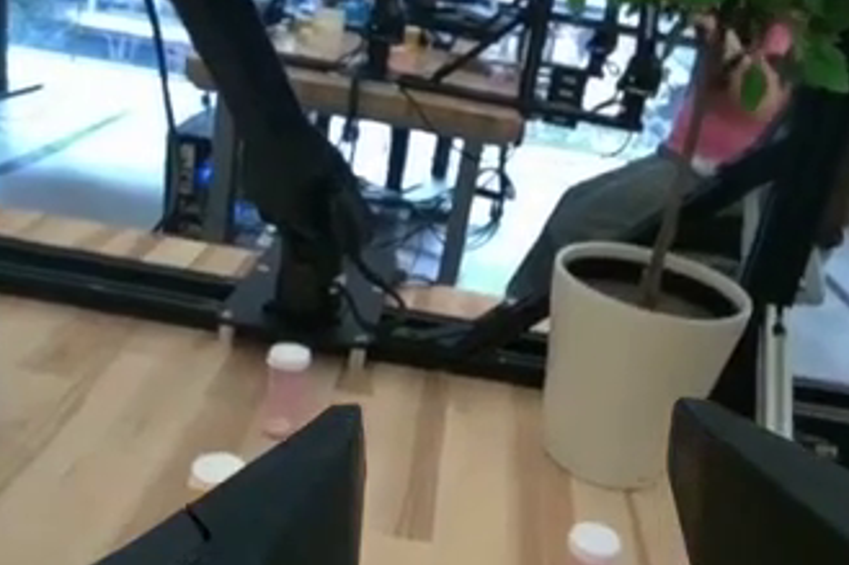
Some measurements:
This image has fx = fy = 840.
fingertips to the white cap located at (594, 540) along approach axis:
25.6 centimeters
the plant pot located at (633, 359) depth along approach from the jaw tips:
38.8 centimeters
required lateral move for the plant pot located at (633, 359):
Right
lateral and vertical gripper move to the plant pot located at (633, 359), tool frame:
11.1 centimeters right and 16.5 centimeters down
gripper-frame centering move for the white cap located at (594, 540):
6.7 centimeters right and 20.4 centimeters down
